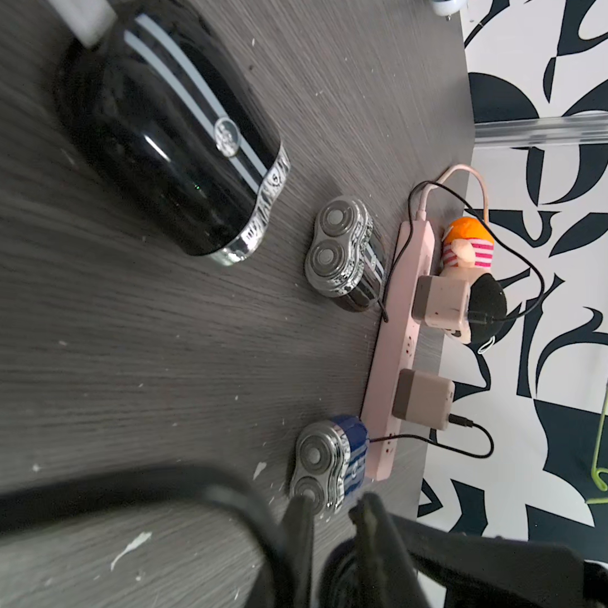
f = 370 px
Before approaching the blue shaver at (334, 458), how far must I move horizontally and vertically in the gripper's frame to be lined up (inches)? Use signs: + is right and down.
(0.1, 3.5)
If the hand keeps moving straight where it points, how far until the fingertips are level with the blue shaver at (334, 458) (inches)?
3.9
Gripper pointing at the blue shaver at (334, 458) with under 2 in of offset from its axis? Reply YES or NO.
NO
